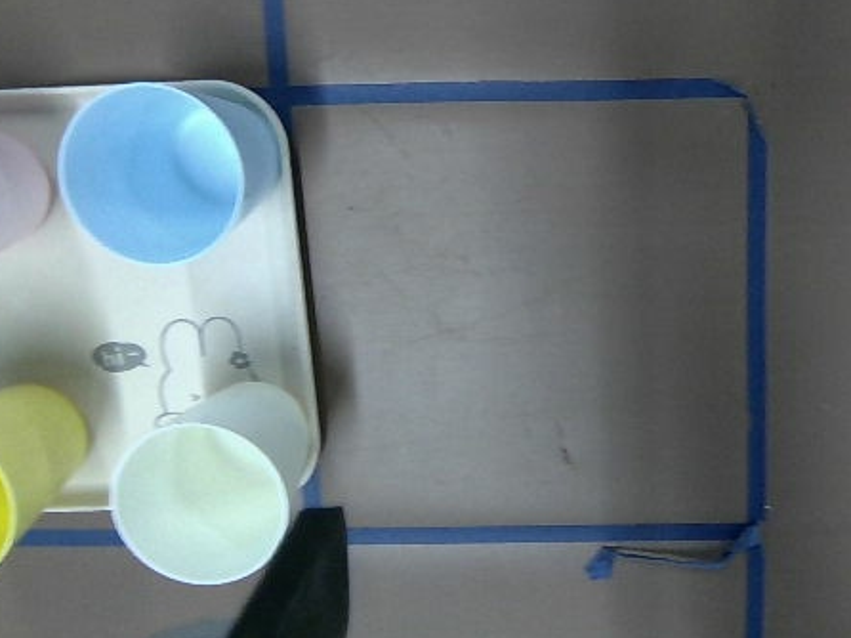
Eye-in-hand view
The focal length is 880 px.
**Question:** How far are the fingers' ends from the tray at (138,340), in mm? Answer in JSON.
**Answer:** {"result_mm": 382}

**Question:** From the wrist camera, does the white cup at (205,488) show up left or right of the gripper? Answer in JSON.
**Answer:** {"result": "left"}

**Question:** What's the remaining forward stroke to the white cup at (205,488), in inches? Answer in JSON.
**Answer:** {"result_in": 10.1}

